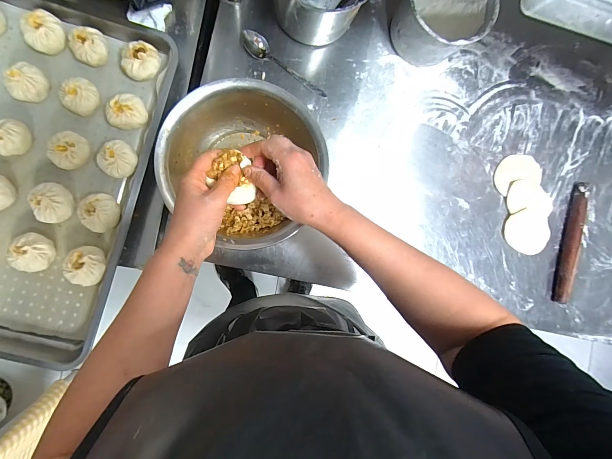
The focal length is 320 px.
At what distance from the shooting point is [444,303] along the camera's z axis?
13.65 inches

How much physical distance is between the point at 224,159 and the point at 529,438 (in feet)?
1.221

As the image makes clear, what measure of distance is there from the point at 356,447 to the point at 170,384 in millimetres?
153

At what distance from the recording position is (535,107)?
2.262 feet

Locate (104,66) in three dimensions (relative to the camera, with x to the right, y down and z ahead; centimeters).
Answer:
(-36.0, -29.2, 53.9)

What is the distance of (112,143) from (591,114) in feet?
3.186

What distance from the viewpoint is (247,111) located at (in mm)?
551

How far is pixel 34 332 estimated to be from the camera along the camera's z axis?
1.747ft

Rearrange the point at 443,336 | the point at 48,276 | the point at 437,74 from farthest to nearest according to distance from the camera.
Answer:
the point at 437,74 → the point at 48,276 → the point at 443,336

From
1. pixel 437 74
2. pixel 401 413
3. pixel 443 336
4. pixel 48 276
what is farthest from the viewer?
pixel 437 74

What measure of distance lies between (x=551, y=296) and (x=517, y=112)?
0.394 metres

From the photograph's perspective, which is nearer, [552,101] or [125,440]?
[125,440]

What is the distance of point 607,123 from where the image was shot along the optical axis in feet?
2.350

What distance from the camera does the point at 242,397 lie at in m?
0.236

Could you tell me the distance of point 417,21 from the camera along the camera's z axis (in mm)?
531

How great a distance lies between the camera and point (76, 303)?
1.784 feet

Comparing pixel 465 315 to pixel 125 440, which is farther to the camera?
pixel 465 315

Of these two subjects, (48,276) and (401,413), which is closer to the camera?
(401,413)

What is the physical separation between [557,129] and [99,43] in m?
0.916

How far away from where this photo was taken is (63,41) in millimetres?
512

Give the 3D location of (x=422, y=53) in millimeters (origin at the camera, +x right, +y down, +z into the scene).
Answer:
(216, -331, 591)

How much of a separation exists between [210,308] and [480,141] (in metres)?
1.172

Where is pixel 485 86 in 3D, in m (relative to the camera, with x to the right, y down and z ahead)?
(0.375, -0.301, 0.670)
